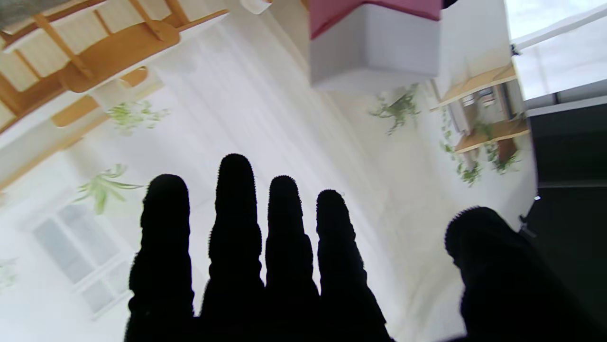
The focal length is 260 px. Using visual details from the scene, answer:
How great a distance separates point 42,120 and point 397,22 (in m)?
0.459

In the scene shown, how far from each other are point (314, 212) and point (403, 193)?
8.08 inches

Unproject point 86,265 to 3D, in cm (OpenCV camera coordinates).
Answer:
(-29.2, 12.8, 35.4)

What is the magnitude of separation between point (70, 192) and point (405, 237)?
0.564 metres

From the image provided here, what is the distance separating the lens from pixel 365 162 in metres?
0.483

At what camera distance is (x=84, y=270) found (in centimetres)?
35.3

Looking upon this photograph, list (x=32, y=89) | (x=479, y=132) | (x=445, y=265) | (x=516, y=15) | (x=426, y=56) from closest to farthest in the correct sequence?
(x=426, y=56) → (x=32, y=89) → (x=445, y=265) → (x=479, y=132) → (x=516, y=15)

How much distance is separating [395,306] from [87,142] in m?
0.578

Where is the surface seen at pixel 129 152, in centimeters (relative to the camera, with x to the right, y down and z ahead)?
(-24.4, -2.9, 37.4)

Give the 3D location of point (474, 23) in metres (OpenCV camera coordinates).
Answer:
(0.478, -0.400, 0.689)

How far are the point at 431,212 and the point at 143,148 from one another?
0.561 m

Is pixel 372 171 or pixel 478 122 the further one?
pixel 478 122

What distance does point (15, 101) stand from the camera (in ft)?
1.139

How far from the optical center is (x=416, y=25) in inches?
5.39

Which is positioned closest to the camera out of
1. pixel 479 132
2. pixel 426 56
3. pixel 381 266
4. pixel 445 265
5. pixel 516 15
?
pixel 426 56

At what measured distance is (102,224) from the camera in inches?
14.22

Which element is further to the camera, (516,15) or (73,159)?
(516,15)

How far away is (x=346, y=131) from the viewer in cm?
47.4

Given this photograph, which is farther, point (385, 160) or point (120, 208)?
point (385, 160)

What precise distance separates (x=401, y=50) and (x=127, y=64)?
406 millimetres

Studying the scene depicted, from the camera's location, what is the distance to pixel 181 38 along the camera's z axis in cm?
41.0

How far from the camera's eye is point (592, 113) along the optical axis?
2.257 metres

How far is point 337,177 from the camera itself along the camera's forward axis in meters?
0.459
